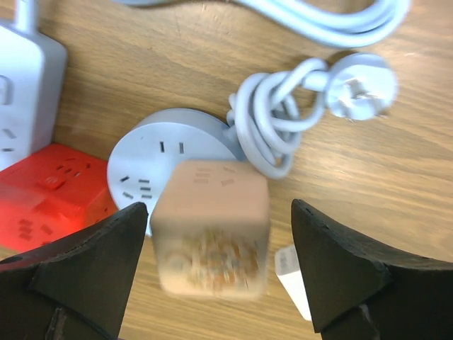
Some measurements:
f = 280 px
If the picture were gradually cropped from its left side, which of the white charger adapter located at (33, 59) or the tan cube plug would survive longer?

the tan cube plug

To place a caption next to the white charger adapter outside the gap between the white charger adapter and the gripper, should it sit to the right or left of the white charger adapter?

left

